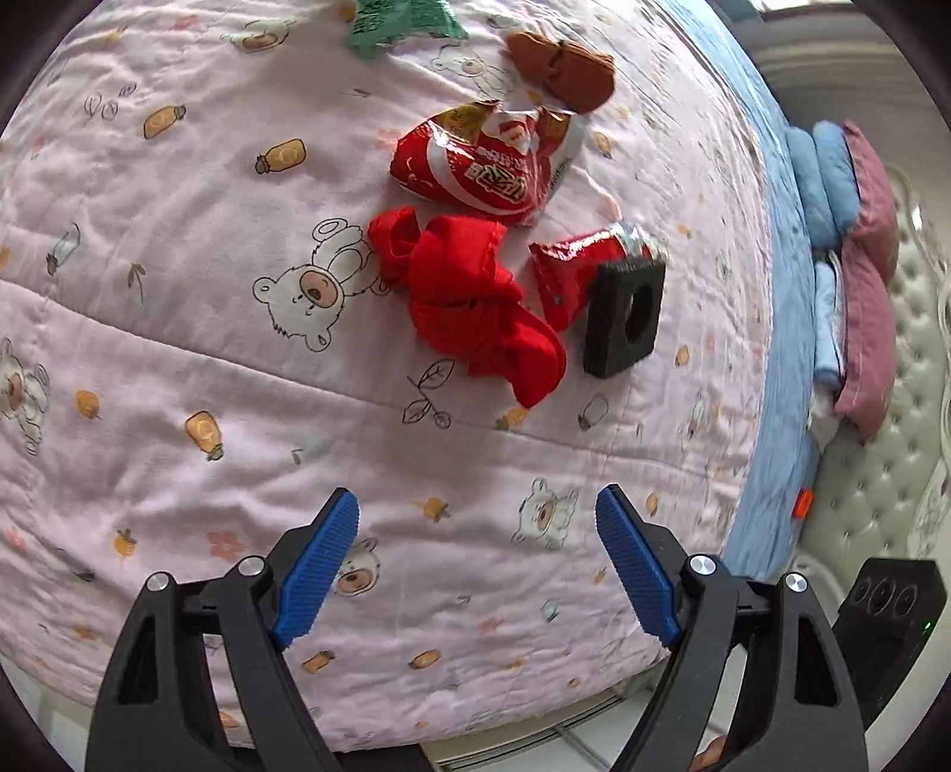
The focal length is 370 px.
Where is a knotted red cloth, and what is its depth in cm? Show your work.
Pixel: (476, 309)
Edge pixels: (415, 330), (516, 282)
Apparent size = √((516 - 415)² + (330 - 282)²) = 112 px
True size ≈ 4.5 cm
Distance = focal length · true size / apparent size = 370 · 4.5 / 112 = 14.9 cm
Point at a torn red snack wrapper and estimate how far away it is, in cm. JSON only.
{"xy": [481, 169], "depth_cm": 13.2}
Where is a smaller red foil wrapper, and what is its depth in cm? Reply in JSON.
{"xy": [579, 261], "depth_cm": 18.2}
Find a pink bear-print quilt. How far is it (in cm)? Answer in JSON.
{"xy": [178, 309], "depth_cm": 11.0}
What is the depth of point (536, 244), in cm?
17.8
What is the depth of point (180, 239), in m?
0.105
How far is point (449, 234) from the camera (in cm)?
12.9
